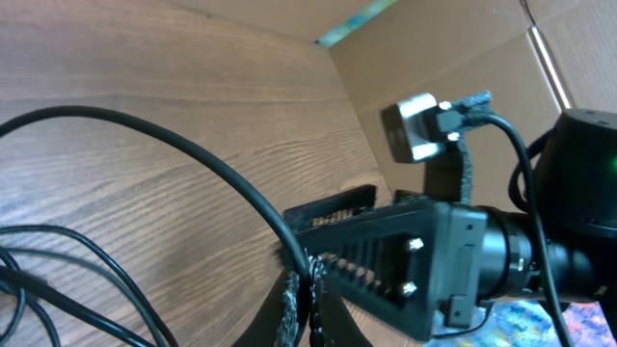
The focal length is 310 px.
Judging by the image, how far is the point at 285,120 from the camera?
614 mm

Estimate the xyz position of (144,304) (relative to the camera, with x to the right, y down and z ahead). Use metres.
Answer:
(-0.165, 0.130, 0.310)

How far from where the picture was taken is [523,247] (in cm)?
18.6

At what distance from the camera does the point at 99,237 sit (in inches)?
11.90

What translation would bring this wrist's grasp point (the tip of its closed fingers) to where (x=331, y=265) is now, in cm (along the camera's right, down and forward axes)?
(1.2, 1.3, 6.4)

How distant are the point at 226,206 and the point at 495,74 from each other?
2.159ft

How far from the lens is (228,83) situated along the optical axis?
52.3cm

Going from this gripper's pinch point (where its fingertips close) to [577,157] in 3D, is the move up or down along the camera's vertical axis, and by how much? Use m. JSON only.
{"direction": "up", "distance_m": 0.043}

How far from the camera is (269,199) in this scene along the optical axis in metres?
0.51

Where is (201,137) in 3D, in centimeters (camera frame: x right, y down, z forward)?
(-15.2, -5.2, 44.2)

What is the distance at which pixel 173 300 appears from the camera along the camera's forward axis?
33.5 centimetres

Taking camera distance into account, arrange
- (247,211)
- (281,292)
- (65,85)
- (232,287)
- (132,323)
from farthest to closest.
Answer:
(247,211)
(232,287)
(65,85)
(132,323)
(281,292)

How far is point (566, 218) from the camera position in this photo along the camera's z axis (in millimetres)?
179

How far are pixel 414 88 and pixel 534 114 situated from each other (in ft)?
0.89

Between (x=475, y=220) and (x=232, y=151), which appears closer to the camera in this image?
(x=475, y=220)

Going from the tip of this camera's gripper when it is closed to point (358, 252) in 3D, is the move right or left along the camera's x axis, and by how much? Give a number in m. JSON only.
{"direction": "right", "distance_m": 0.025}

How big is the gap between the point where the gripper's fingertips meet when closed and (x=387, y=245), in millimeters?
75

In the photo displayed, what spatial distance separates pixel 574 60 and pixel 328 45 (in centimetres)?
56.6

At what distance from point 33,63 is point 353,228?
0.36 metres

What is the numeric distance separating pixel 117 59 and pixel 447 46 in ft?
2.27

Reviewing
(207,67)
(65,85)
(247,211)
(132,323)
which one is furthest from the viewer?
(207,67)

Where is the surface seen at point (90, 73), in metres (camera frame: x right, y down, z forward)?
(-0.247, -0.113, 0.349)

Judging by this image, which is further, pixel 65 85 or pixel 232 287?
pixel 232 287

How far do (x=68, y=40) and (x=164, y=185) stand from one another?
0.623 ft

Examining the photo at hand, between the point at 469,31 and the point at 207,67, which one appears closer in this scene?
the point at 207,67

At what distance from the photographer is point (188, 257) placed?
366 millimetres

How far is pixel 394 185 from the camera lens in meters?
0.88
